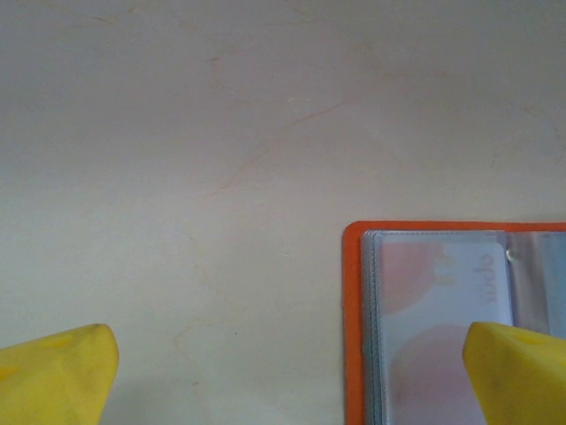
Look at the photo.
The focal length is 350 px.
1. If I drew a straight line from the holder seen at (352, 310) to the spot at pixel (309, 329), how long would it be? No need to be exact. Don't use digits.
two centimetres
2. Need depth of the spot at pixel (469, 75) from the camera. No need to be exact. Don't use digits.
seventeen centimetres
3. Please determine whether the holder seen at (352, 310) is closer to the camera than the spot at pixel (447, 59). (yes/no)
yes
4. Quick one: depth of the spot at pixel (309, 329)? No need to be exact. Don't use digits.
fourteen centimetres
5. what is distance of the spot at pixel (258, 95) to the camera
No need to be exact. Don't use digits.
fifteen centimetres
